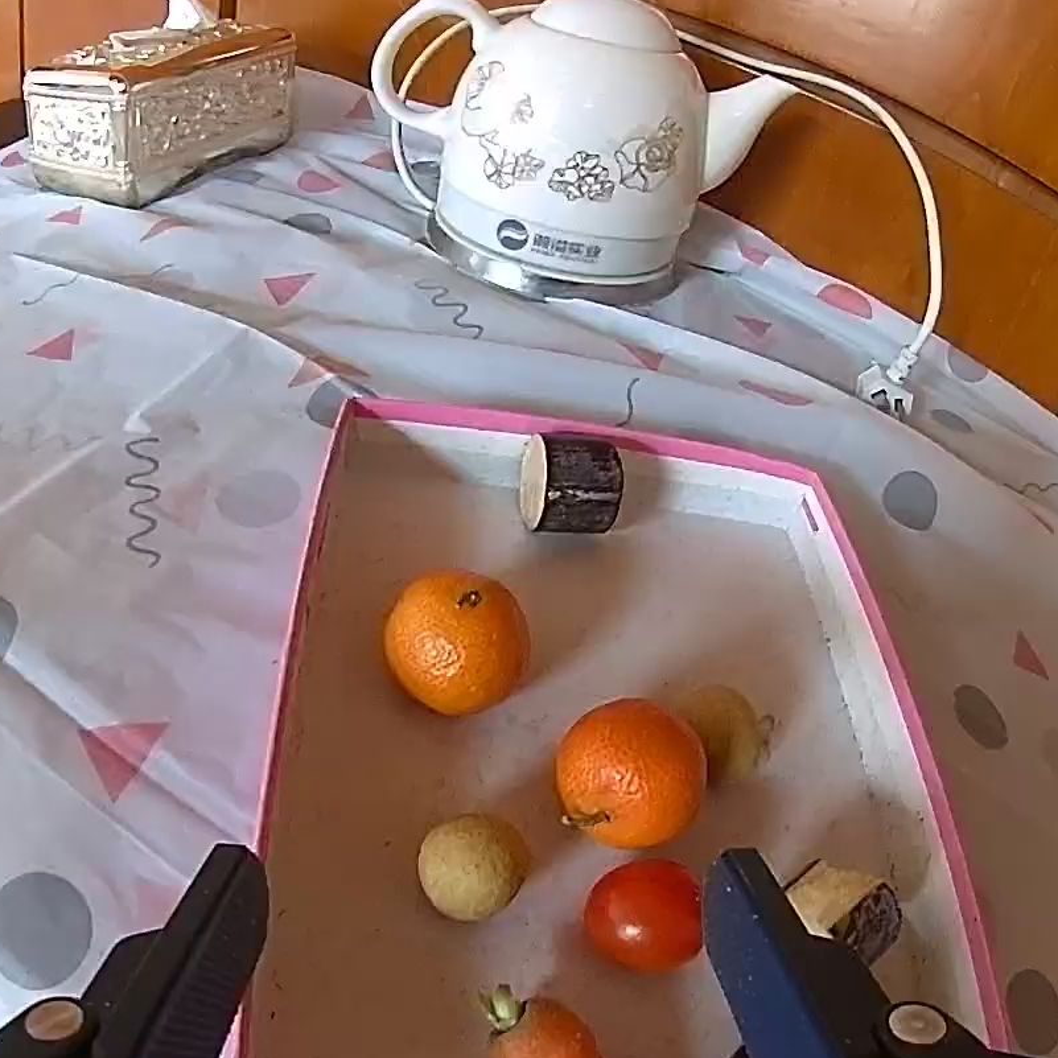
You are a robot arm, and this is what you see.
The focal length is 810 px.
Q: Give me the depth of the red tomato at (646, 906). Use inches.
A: 7.1 inches
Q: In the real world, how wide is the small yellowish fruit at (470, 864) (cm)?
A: 2.7 centimetres
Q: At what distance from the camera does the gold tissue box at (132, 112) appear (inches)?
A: 15.0 inches
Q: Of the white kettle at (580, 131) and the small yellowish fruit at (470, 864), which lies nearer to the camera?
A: the small yellowish fruit
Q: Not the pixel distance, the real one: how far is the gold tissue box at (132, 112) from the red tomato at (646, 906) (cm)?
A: 49.9 centimetres
